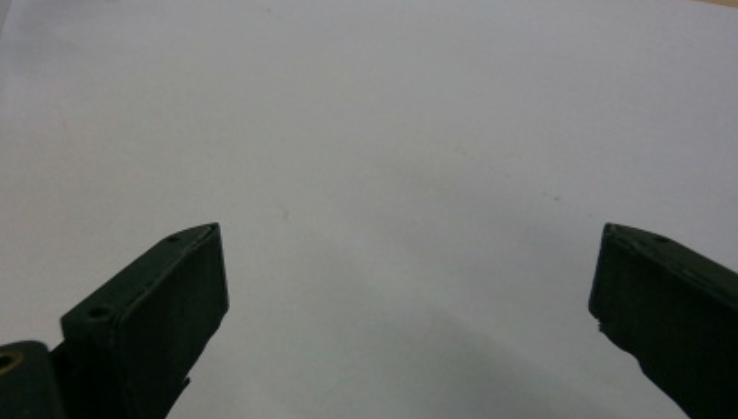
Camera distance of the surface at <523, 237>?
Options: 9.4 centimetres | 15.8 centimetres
15.8 centimetres
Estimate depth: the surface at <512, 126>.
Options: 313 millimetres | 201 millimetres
201 millimetres
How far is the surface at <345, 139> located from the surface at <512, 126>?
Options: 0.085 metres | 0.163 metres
0.085 metres
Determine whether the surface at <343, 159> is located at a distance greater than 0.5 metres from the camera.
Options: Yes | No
No
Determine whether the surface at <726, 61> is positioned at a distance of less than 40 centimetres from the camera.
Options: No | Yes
Yes
